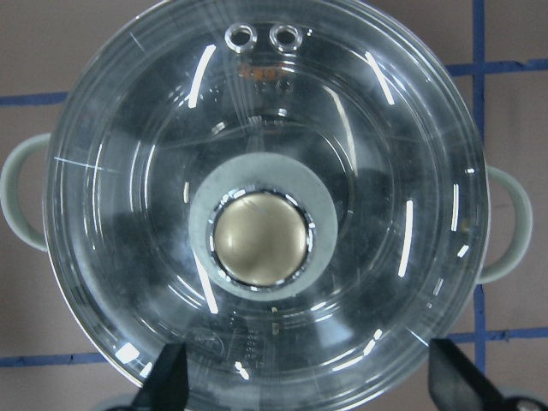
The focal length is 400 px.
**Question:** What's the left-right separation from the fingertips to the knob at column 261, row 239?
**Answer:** Left 17mm.

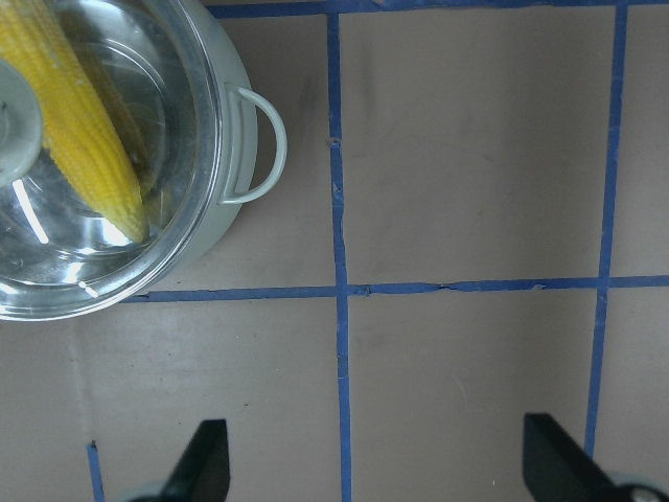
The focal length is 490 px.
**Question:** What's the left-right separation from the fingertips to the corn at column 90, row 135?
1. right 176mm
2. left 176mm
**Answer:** 2.

